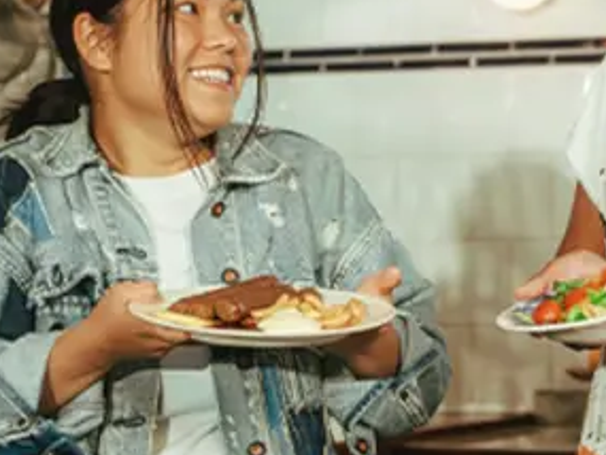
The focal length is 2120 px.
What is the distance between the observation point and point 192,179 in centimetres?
236

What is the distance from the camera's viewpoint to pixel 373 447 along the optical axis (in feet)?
7.79

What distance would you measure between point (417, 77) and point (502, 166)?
280 millimetres

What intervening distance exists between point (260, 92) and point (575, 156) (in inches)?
14.4

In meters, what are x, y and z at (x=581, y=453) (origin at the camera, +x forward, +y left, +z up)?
(2.30, -0.30, -0.25)

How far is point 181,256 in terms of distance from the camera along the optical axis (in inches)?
91.6

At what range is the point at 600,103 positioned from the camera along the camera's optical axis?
2.40m

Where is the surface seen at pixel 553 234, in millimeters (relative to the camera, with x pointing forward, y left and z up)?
(4350, -516, -16)

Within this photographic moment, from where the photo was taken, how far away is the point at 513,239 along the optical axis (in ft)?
14.5

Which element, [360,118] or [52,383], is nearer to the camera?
[52,383]

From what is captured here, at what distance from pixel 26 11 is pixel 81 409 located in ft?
5.83

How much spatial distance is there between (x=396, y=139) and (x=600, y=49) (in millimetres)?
498

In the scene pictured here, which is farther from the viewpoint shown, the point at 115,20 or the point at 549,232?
the point at 549,232

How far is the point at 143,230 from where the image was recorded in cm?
232

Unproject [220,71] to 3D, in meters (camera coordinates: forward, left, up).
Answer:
(2.31, 0.09, 0.17)

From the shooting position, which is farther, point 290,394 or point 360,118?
point 360,118

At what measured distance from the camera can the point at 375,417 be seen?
2.36m

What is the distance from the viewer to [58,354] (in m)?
2.17

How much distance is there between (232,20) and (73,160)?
23 centimetres

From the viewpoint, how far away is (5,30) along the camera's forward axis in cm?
385

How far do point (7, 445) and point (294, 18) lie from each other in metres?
2.60
